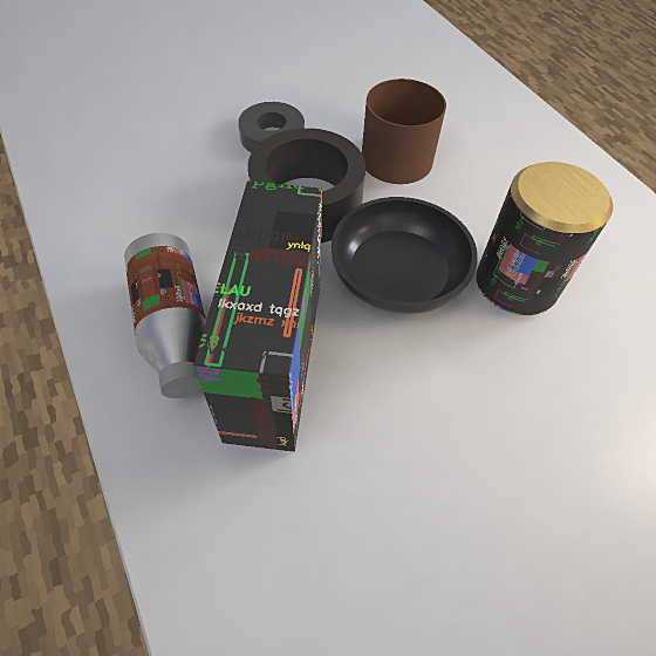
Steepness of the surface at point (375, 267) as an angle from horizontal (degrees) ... 0
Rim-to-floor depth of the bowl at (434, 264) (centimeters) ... 2.5
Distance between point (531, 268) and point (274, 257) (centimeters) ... 20.3
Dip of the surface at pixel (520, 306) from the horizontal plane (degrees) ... 90
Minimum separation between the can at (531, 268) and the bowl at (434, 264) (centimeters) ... 0.6
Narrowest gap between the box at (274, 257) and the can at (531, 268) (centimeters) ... 14.0
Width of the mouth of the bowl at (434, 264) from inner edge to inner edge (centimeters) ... 11.6
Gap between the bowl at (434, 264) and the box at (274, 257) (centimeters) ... 1.2
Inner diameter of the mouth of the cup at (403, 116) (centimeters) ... 7.4
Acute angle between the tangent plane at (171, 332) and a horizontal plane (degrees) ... 29
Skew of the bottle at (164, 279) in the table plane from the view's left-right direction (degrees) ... 72
